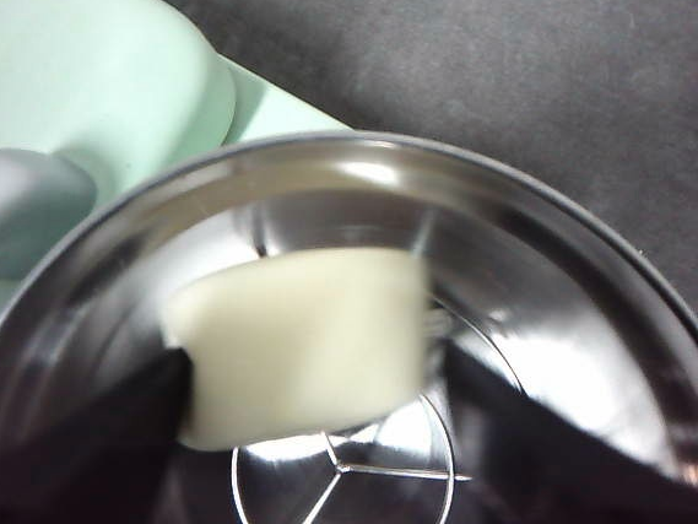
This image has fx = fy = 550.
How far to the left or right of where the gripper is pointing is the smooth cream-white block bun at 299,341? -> 0.4cm to the left.
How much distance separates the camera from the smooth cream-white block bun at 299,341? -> Approx. 12.2cm.
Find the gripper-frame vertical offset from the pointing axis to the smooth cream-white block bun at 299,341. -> 0.4cm up.
